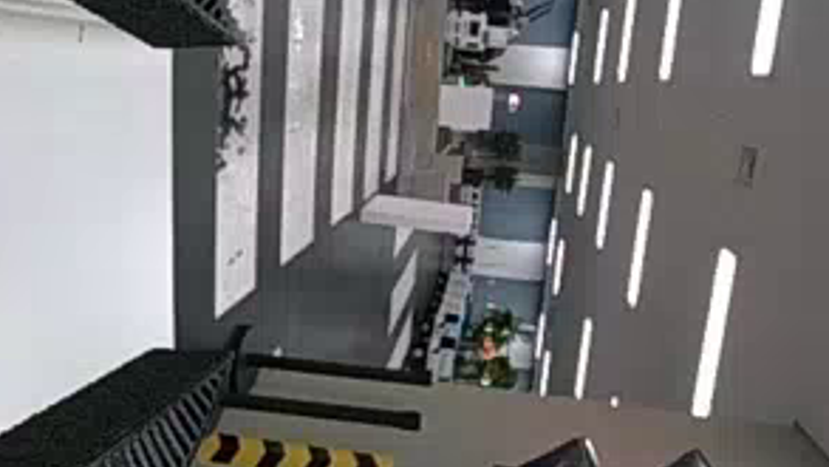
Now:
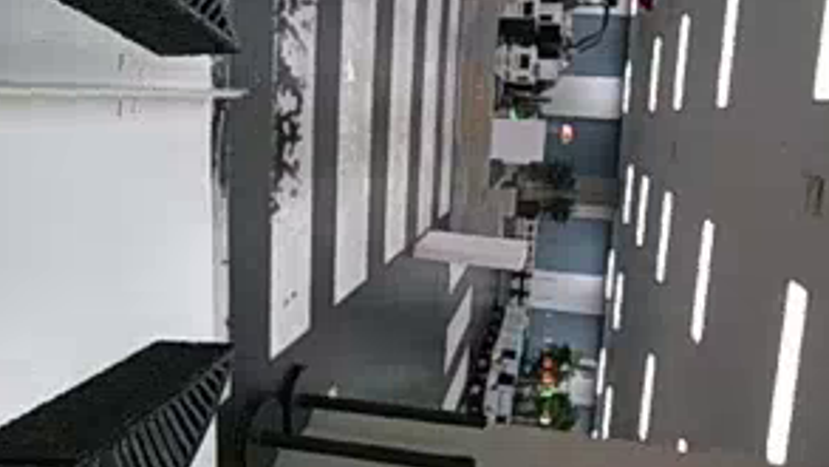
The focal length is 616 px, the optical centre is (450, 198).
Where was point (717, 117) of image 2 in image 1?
[659, 90]
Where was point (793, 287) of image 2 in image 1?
[724, 255]
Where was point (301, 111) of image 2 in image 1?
[248, 67]
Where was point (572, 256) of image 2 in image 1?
[516, 224]
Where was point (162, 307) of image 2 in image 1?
[123, 242]
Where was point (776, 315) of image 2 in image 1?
[707, 281]
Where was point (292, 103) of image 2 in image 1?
[239, 57]
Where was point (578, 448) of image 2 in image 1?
[518, 404]
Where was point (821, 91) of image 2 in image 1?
[758, 67]
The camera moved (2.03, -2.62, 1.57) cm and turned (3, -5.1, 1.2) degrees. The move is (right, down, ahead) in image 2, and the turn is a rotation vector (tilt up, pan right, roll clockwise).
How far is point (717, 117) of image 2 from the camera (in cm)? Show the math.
Match in image 1: (659, 90)
Lens distortion: small
Without the rotation = (659, 90) rotated by (-3, 5.1, -1.2) degrees = (718, 115)
Disparity in y = 115 - 117 = -2 px, too small to triangulate
Estimated depth: about 619.3 cm
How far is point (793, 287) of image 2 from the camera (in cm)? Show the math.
Match in image 1: (724, 255)
Lens distortion: small
Without the rotation = (724, 255) rotated by (-3, 5.1, -1.2) degrees = (796, 284)
Disparity in x = 796 - 793 = 3 px, too small to triangulate
Estimated depth: about 389.2 cm
